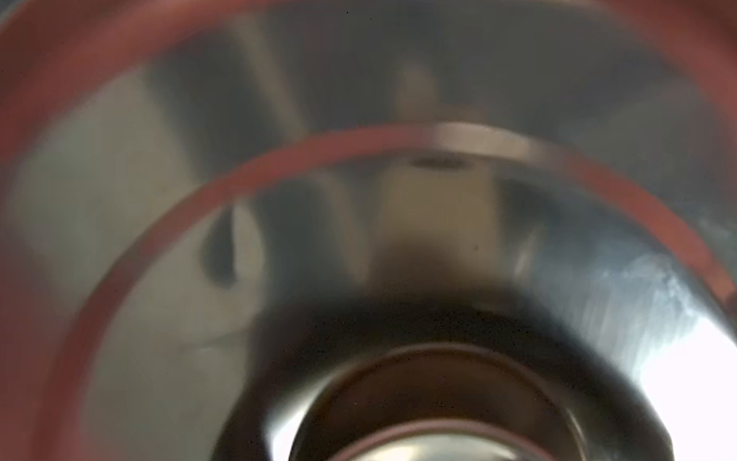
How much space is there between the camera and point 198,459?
121 mm

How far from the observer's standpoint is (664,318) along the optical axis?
8.7 centimetres

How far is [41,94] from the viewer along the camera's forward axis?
0.106 metres

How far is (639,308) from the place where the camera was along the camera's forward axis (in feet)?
0.305
